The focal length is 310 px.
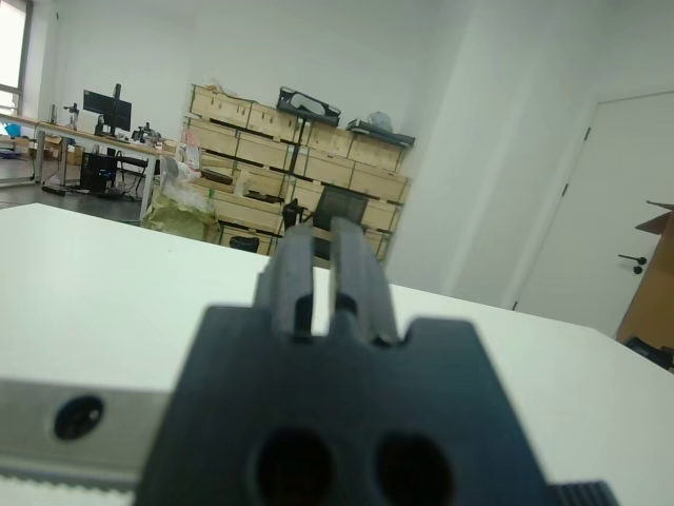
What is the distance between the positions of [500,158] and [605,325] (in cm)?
148.9

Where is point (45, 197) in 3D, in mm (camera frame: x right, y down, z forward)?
(-2786, -575, 3095)

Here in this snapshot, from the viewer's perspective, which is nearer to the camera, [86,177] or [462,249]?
[462,249]

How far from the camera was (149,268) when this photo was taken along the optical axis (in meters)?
0.485

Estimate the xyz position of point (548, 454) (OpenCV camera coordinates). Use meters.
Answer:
(0.223, 0.197, 0.299)

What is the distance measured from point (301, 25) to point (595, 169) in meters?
2.903

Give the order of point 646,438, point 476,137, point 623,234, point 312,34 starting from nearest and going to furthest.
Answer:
point 646,438, point 623,234, point 476,137, point 312,34

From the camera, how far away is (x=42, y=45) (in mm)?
3328

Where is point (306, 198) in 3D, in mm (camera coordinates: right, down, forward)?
(-141, -551, 3064)

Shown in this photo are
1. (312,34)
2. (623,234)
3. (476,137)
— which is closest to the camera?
(623,234)

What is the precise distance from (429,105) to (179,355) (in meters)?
3.076

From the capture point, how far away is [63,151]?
11.606ft

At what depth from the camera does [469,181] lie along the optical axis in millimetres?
2699

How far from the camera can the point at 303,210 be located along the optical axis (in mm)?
2821

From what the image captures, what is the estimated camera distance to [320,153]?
119.11 inches

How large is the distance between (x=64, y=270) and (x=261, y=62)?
3430 mm

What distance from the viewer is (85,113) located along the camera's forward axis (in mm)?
3288

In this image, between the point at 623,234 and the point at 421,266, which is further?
the point at 421,266

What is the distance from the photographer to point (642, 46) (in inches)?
79.97

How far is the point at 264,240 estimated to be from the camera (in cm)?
294.9

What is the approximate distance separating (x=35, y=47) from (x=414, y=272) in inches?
189.38

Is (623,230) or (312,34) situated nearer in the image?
(623,230)

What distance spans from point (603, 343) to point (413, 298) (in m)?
0.487
